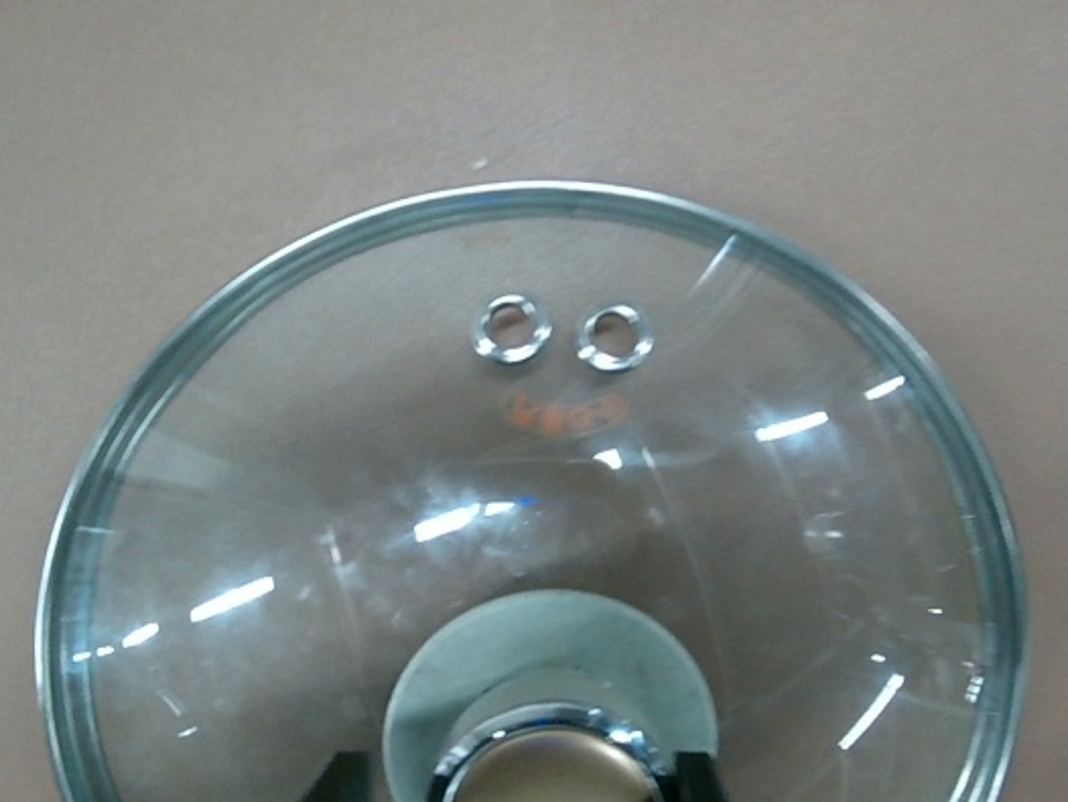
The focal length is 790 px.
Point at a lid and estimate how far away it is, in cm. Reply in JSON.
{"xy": [488, 392], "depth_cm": 18.6}
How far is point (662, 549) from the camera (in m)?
0.195
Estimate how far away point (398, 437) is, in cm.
18.6
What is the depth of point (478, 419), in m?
0.187
